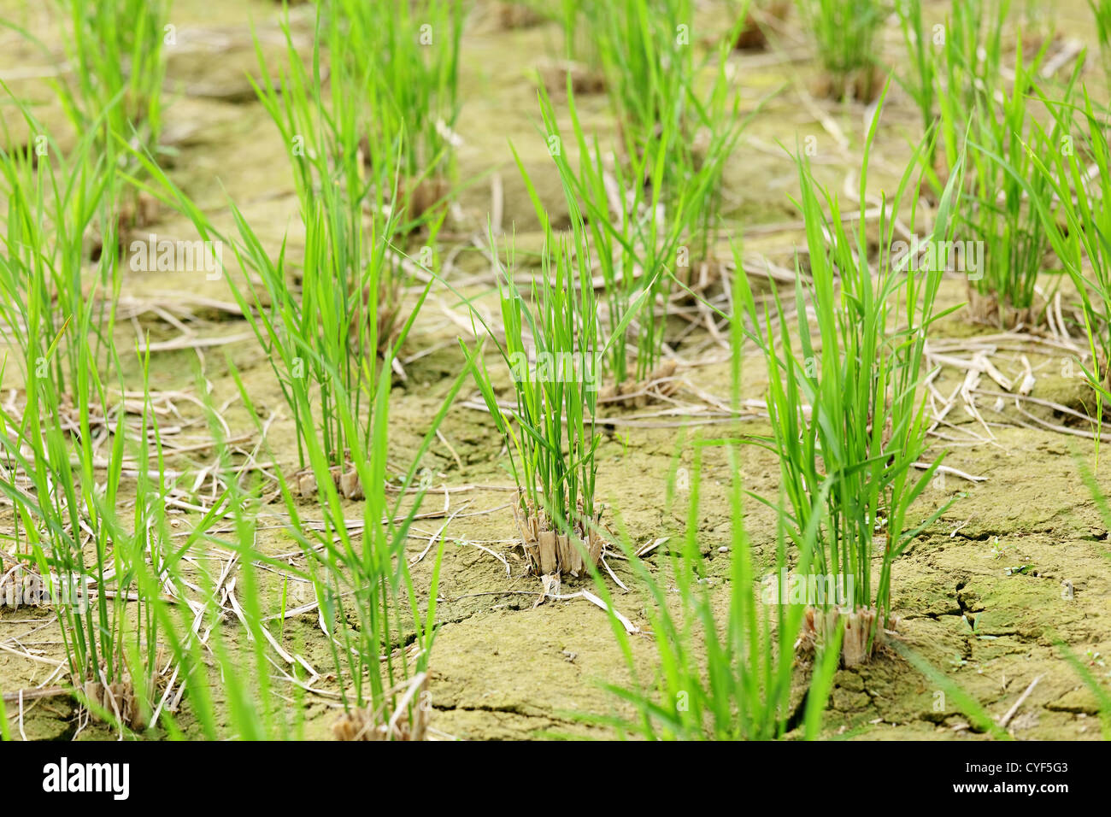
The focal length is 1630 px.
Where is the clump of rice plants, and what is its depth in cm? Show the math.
Position in the image: (851, 403)
Endpoints: (847, 661), (878, 110)
Size in pixels = sqrt((878 - 847)**2 + (661 - 110)**2) = 552 px
Physical size ~ 41.0 cm
Depth = focal length * physical size / size in pixels = 1630 * 41.0 / 552 = 121.1 cm
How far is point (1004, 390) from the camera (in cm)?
157.8
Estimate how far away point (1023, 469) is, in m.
1.443
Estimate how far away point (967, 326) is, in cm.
172.7
